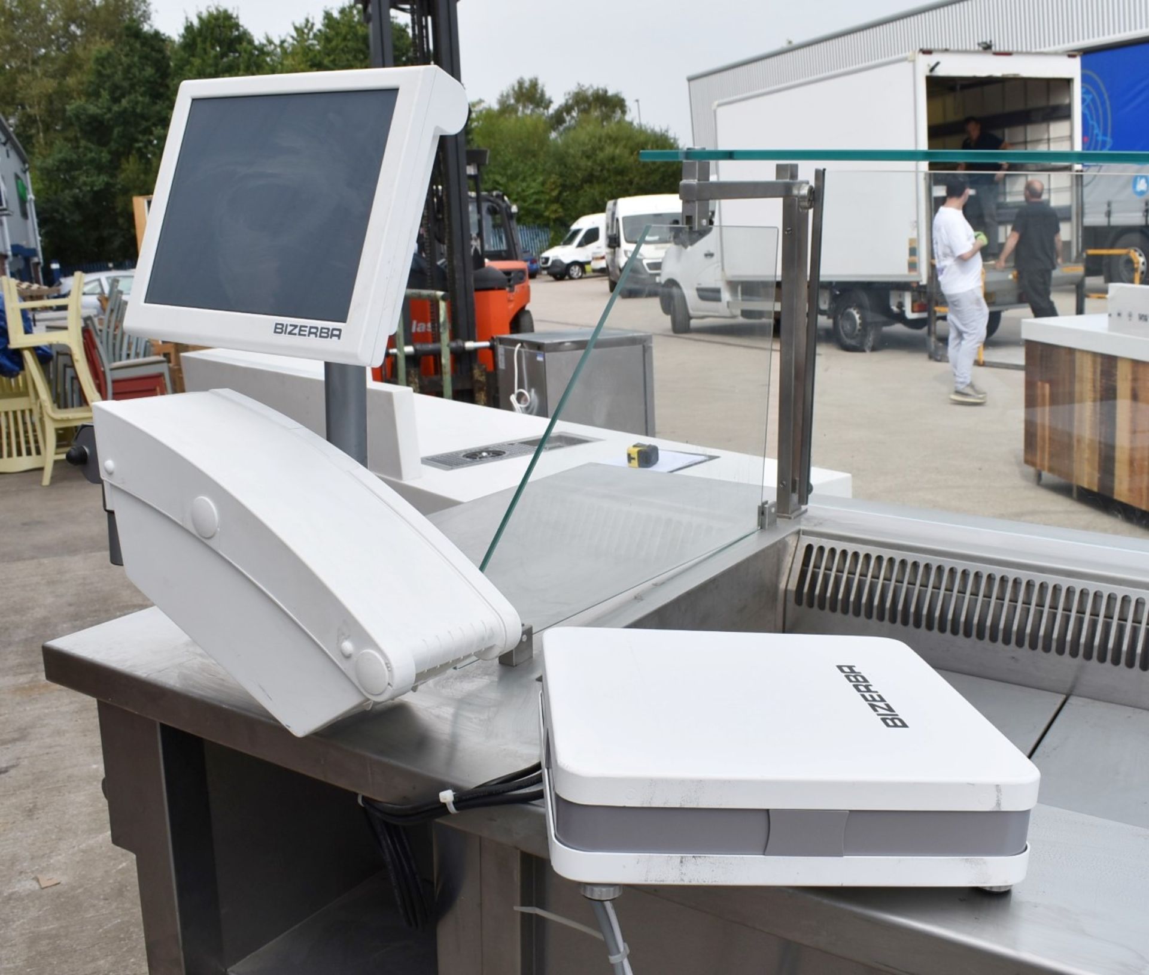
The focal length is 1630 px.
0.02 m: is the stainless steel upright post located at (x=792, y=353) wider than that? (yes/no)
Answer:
yes
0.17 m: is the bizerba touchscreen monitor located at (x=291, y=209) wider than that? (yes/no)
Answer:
yes
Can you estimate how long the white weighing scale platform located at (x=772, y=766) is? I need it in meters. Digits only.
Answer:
0.37
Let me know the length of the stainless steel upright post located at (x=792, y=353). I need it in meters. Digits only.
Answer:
0.42
